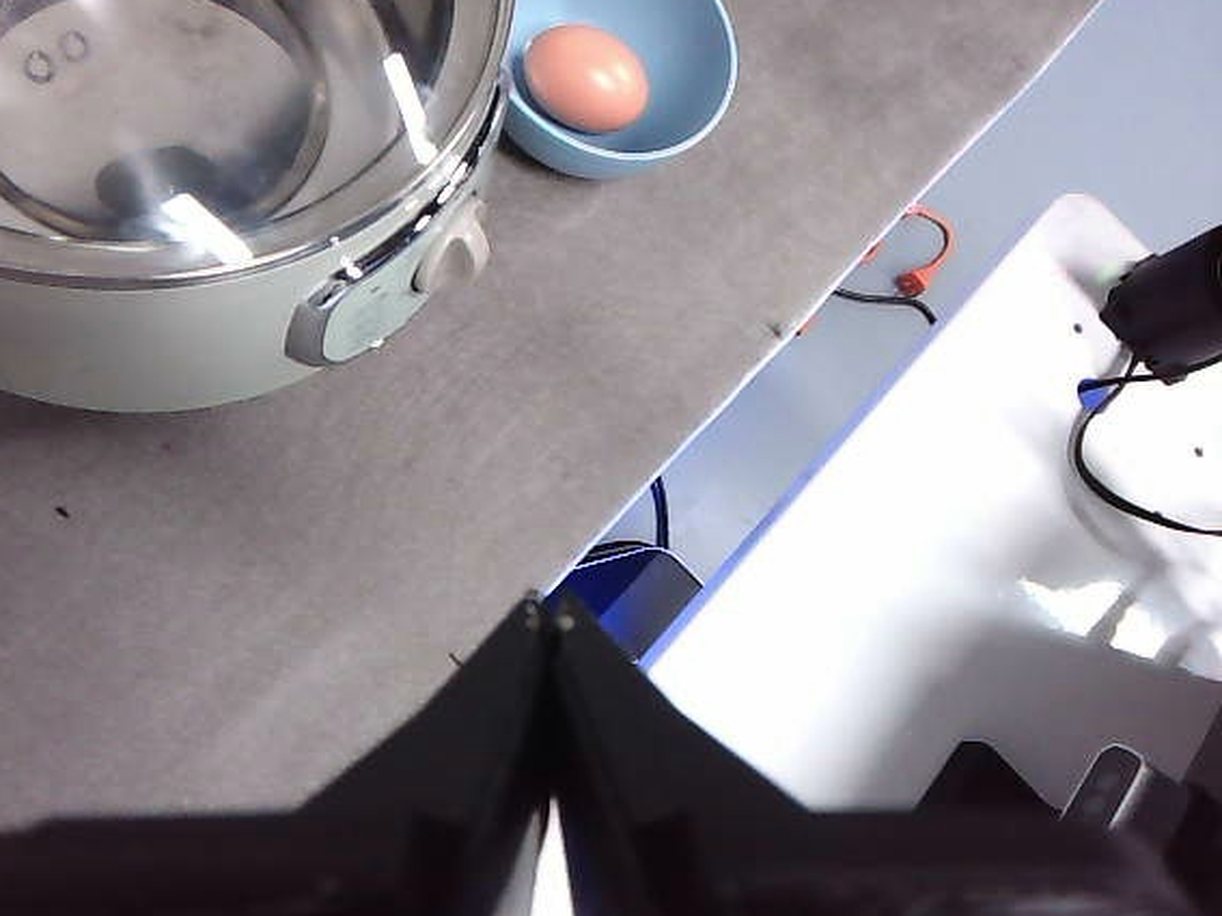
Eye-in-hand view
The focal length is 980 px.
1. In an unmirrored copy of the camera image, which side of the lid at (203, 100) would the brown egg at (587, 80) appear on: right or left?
right
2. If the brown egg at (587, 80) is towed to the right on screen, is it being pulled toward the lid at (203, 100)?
no
